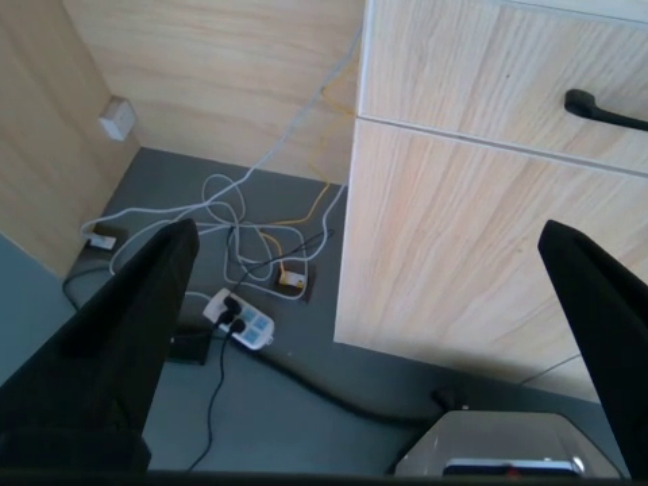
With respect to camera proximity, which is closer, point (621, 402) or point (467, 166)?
point (621, 402)

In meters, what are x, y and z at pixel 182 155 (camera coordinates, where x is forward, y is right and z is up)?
(1.150, -0.360, 0.223)

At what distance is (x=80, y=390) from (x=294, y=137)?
970mm

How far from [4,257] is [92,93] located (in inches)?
15.85

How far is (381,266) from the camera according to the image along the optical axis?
23.20 inches

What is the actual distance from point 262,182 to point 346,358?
483 millimetres

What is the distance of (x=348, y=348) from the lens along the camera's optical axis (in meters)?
0.934

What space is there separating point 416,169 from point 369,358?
599mm

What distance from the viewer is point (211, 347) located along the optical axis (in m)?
0.931

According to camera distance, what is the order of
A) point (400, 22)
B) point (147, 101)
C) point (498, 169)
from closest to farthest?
1. point (400, 22)
2. point (498, 169)
3. point (147, 101)

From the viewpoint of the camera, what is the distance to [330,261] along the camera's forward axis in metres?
1.029

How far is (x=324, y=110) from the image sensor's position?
92.1cm

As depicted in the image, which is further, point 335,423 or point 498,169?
point 335,423

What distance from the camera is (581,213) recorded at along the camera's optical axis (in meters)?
0.413

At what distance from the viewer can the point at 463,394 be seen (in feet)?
2.930

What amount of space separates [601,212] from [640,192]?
3.9cm

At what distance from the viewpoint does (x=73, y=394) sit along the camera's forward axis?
0.074 m

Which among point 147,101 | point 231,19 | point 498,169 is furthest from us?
point 147,101

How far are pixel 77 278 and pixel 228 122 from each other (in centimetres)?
48.4

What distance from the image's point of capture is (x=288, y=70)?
85.7cm

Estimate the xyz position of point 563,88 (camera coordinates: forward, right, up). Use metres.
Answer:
(0.307, 0.169, 0.109)

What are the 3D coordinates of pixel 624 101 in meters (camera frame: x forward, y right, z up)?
(0.303, 0.211, 0.099)

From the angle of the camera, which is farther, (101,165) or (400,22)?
(101,165)
